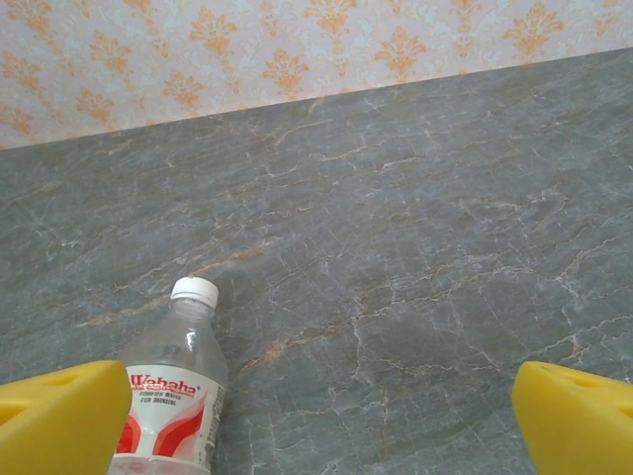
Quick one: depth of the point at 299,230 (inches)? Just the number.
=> 14
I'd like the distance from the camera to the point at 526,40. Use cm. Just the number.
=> 43
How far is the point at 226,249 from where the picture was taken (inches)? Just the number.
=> 14
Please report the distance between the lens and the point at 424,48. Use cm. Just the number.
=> 45
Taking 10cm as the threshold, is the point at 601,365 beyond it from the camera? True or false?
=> True.
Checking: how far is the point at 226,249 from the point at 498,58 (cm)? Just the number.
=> 38
